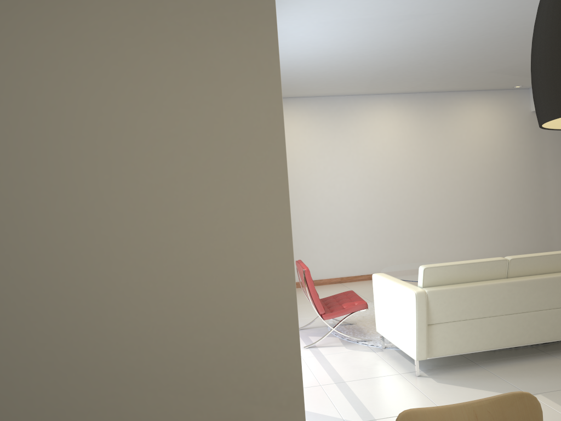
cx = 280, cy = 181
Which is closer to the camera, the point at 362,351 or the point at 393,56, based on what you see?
the point at 362,351

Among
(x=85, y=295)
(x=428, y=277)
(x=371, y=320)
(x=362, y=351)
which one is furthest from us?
(x=371, y=320)

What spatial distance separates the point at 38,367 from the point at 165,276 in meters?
0.62

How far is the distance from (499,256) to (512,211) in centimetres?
84

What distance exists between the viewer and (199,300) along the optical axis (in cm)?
211

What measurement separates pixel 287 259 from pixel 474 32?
4.22 meters

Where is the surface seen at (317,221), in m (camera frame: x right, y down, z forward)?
(0.62, 0.67, 8.19)

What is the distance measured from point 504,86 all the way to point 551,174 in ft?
6.21

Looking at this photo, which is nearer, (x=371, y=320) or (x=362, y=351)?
(x=362, y=351)

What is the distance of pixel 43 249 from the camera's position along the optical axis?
6.58 feet

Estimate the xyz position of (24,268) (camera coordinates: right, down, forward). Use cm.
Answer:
(-105, 36, 199)

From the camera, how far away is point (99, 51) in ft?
6.79

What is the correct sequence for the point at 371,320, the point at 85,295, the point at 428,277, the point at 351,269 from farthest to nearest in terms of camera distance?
the point at 351,269, the point at 371,320, the point at 428,277, the point at 85,295

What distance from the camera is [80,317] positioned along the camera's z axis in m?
2.02

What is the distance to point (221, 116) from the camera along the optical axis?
7.05ft

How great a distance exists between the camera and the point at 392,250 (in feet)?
27.6

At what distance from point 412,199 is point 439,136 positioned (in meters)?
1.23

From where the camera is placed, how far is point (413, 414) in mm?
1543

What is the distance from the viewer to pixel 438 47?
5.79m

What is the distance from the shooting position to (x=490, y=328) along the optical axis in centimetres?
408

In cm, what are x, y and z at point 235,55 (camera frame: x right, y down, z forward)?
(-20, -56, 217)

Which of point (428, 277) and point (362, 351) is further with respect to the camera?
point (362, 351)

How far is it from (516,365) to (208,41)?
3.75 meters
